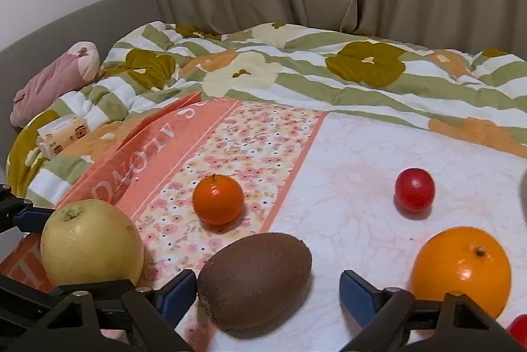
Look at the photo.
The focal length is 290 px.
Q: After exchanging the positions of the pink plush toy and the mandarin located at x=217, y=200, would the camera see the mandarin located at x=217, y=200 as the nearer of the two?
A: no
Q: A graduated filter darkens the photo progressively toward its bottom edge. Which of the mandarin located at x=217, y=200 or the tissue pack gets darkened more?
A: the mandarin
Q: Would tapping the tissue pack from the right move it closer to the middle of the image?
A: no
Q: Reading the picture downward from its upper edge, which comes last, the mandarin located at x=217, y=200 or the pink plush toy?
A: the mandarin
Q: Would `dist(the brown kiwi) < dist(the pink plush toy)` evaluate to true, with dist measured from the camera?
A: yes
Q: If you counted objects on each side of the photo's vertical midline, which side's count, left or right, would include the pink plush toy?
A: left
